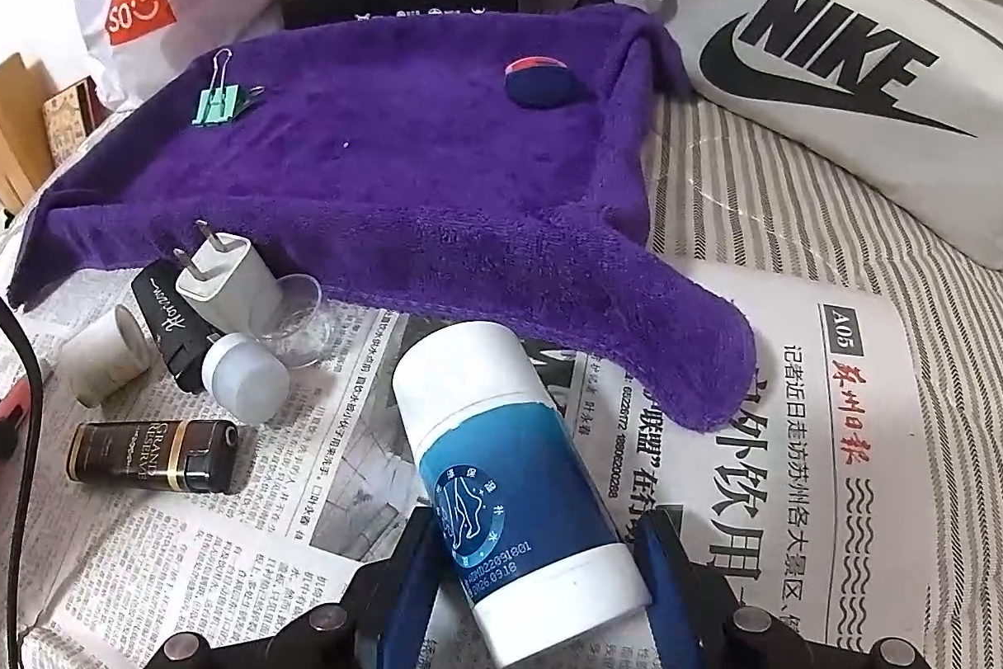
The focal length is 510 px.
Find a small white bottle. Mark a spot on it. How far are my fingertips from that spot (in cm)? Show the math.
Where the fingertips would meet: at (544, 532), depth ≈ 12.9 cm
Small white bottle: at (545, 566), depth ≈ 8.9 cm
Ahead = object depth - fingertip depth = 8.9 - 12.9 = -4.0 cm
Right of the fingertips ≈ 0.0 cm
Down from the fingertips ≈ -0.5 cm
Total distance = √(ahead² + right² + down²) = √((-4.0)² + 0.0² + (-0.5)²) = 4.0 cm
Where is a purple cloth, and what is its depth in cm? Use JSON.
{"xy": [385, 167], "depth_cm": 20.4}
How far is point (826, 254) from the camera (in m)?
0.18
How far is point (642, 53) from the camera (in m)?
0.21
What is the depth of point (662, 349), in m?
0.13
